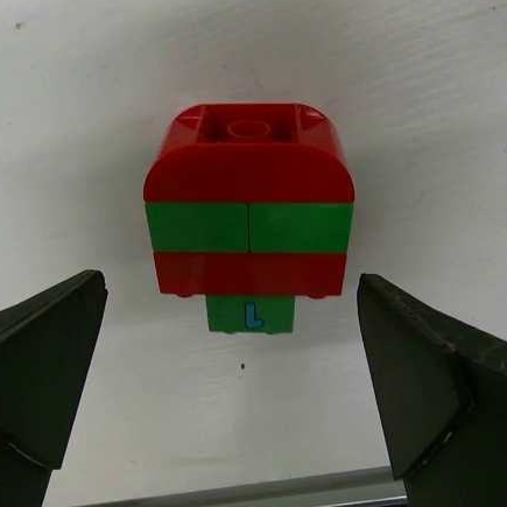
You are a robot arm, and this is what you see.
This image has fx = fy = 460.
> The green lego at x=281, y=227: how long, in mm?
31 millimeters
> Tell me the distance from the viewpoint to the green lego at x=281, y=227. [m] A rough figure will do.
0.14 meters
